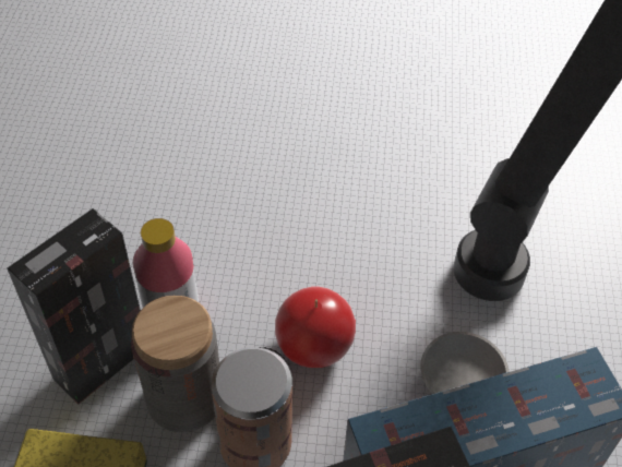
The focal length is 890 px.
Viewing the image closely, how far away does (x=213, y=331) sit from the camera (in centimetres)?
77.3

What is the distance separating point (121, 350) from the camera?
854 mm

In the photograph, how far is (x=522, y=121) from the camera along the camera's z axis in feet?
3.60

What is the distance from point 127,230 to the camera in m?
0.98

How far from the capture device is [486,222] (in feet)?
2.78

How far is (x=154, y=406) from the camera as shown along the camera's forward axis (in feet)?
2.64

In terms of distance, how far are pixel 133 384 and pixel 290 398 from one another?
19.6cm

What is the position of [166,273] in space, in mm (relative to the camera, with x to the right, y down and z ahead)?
(-132, 36, 816)

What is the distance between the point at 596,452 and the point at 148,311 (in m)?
0.39

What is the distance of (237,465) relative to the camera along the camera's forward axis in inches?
31.29

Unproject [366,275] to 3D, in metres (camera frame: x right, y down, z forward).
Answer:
(0.059, 0.045, 0.949)

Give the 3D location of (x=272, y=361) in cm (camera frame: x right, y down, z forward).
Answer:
(-3.2, 10.6, 74.4)

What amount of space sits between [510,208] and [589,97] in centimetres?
15.1

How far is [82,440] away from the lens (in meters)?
0.79

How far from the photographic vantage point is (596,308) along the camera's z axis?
92.9 cm
